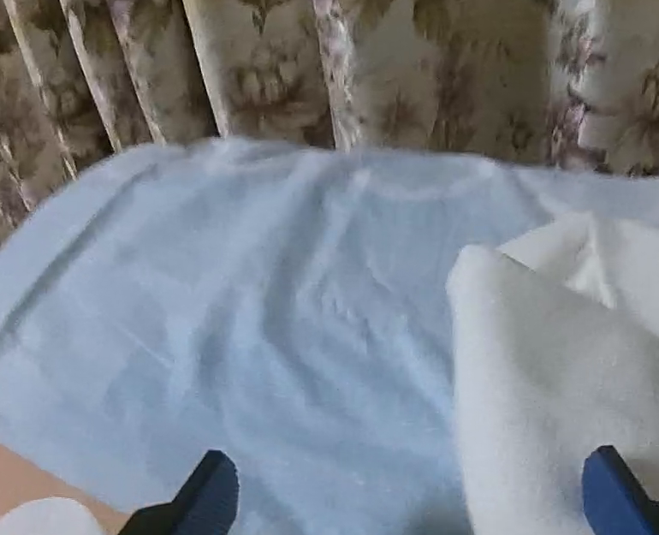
The depth at the spot at (440, 429) is 0.16m.
The camera is separated from the spot at (25, 148) by 0.71m.
In this image, the depth of the spot at (385, 14) is roughly 0.40m.
Of the two, the spot at (478, 258) and the spot at (186, 528), the farther is the spot at (478, 258).
The depth of the spot at (107, 195) is 0.32m.
The depth at the spot at (362, 173) is 0.28m.
